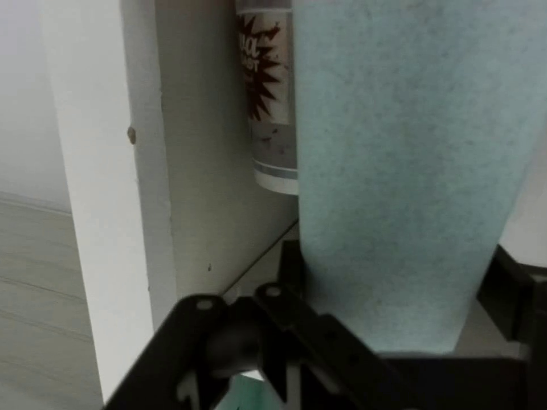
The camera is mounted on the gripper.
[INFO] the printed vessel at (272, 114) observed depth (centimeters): 23.1
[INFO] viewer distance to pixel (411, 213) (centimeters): 11.3
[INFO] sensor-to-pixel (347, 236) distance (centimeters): 12.4
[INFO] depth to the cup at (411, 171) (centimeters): 10.7
